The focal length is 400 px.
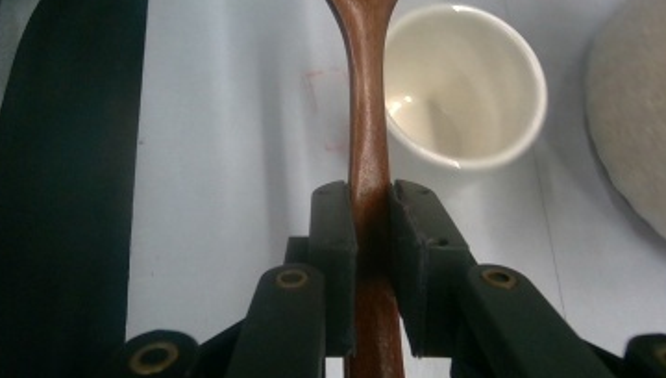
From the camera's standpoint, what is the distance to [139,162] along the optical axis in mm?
193

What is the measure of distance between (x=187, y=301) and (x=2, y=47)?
24.5cm

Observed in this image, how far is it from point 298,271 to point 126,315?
0.464 feet

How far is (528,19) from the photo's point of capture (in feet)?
0.756

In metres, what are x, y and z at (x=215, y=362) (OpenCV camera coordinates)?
(-0.019, 0.027, 0.063)

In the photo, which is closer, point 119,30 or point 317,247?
point 317,247

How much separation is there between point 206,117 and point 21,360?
0.537 ft

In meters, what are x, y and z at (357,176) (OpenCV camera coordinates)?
(0.006, -0.003, 0.096)

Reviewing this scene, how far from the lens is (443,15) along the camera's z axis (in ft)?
0.478

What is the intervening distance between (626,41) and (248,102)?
0.174 meters

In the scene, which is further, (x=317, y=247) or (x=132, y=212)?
(x=132, y=212)

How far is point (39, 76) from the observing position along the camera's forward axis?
261mm

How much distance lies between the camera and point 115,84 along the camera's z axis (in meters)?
0.249

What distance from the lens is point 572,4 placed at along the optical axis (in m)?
0.235

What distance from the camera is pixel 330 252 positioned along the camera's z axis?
0.074m

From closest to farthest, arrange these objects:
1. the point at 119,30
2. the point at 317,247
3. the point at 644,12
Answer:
1. the point at 317,247
2. the point at 644,12
3. the point at 119,30

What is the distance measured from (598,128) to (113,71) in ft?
0.908

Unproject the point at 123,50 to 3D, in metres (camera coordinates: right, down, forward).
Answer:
(-0.135, -0.089, 0.259)

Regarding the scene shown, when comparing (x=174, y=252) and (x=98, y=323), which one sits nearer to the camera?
(x=174, y=252)

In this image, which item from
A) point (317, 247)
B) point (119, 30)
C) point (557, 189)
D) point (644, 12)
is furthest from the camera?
point (119, 30)

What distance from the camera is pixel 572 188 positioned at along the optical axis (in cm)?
20.5

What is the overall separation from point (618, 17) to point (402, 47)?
0.116 meters

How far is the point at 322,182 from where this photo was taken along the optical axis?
197 mm
